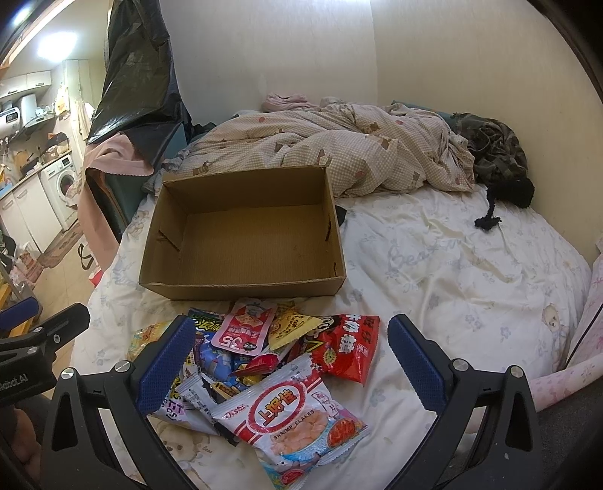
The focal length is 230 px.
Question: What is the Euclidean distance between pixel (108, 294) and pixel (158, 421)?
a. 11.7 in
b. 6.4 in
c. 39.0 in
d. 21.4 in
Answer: a

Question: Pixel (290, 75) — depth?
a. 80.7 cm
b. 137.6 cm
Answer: b

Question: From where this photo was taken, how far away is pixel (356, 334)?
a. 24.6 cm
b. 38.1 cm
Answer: a

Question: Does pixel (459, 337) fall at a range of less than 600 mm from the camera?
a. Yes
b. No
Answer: a

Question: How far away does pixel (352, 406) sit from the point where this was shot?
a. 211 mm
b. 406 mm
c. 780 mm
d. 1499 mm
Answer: a

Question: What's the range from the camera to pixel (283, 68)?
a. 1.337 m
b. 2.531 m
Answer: a

